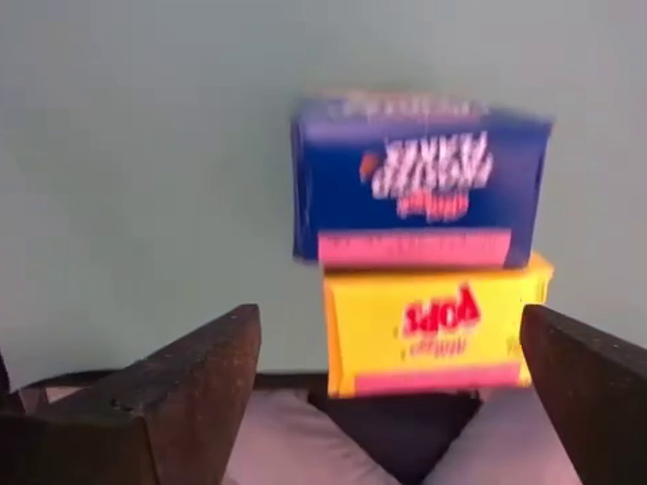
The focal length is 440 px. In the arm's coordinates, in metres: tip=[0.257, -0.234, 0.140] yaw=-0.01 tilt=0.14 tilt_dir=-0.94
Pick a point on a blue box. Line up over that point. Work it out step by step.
Blue box: at (419, 178)
Where the gripper would land: (375, 257)
Error right in the image ≈ 0.013 m
Error up in the image ≈ 0.026 m
Image right, in the arm's axes = (cos(yaw), sin(yaw)) = (cos(-0.01), sin(-0.01)) = (1.000, -0.010)
Image up, in the arm's axes = (-sin(yaw), cos(yaw)) = (0.010, 1.000)
Move = error right × image right + error up × image up = 0.013 × (1.000, -0.010) + 0.026 × (0.010, 1.000) = (0.013, 0.026) m
New position = tip + move = (0.257, -0.234) + (0.013, 0.026) = (0.270, -0.208) m
Length of the move = √(0.013² + 0.026²) = 0.029 m
Lined up before moving (within 0.02 m)? 0.029 ≥ 0.02, so no
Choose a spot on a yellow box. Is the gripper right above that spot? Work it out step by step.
Yellow box: at (437, 325)
Where the gripper would land: (375, 257)
Error right in the image ≈ 0.020 m
Error up in the image ≈ -0.021 m
Image right, in the arm's axes = (cos(yaw), sin(yaw)) = (cos(-0.01), sin(-0.01)) = (1.000, -0.010)
Image up, in the arm's axes = (-sin(yaw), cos(yaw)) = (0.010, 1.000)
Move = error right × image right + error up × image up = 0.020 × (1.000, -0.010) + (-0.021) × (0.010, 1.000) = (0.020, -0.021) m
New position = tip + move = (0.257, -0.234) + (0.020, -0.021) = (0.277, -0.255) m
Length of the move = √(0.020² + (-0.021)²) = 0.029 m
Lined up (within 0.02 m)? 0.029 ≥ 0.02, so no
